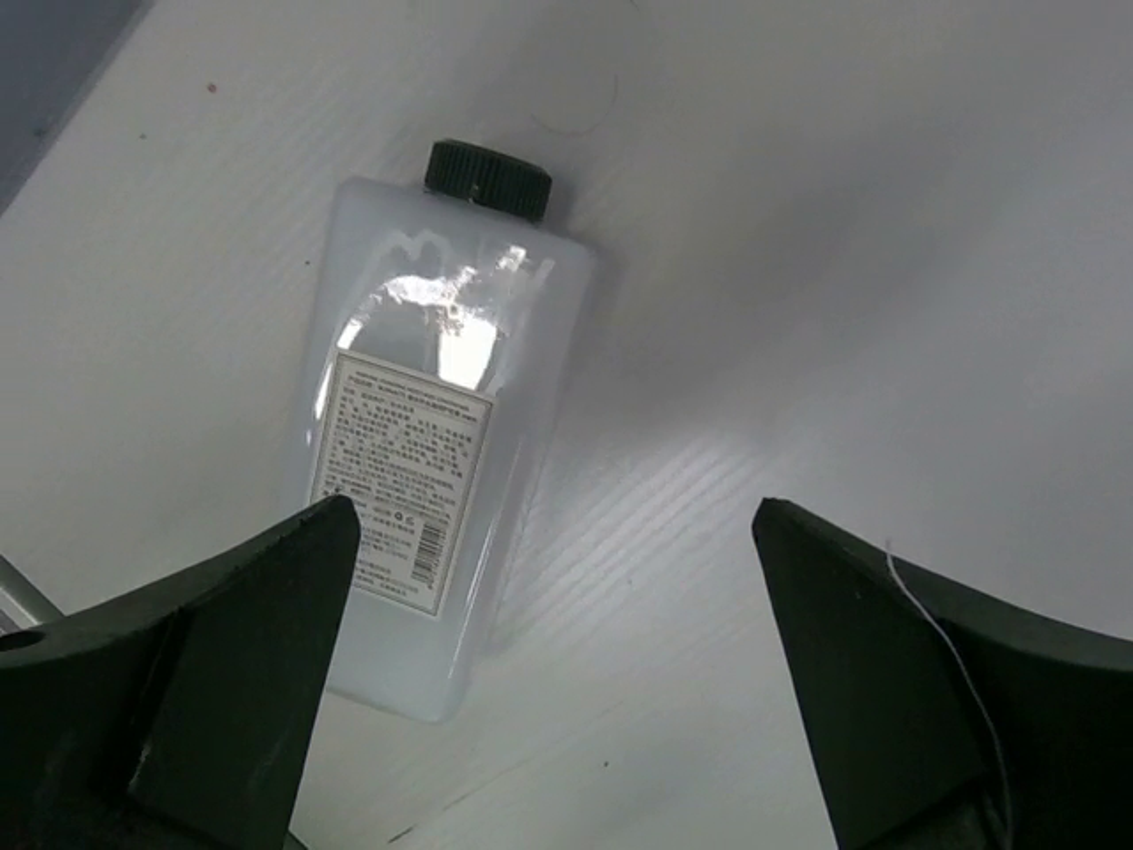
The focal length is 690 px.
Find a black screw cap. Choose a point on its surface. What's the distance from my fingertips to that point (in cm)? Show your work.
Where the fingertips would meet: at (560, 521), depth ≈ 14.9 cm
Black screw cap: at (487, 179), depth ≈ 19.2 cm
Ahead = object depth − fingertip depth = 19.2 − 14.9 = 4.3 cm
Right of the fingertips ≈ -2.1 cm
Down from the fingertips ≈ -8.9 cm
Straight-line distance = √(ahead² + right² + down²) = √(4.3² + (-2.1)² + (-8.9)²) = 10.1 cm
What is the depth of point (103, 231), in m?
0.247
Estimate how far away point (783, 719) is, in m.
0.258
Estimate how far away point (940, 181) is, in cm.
20.8
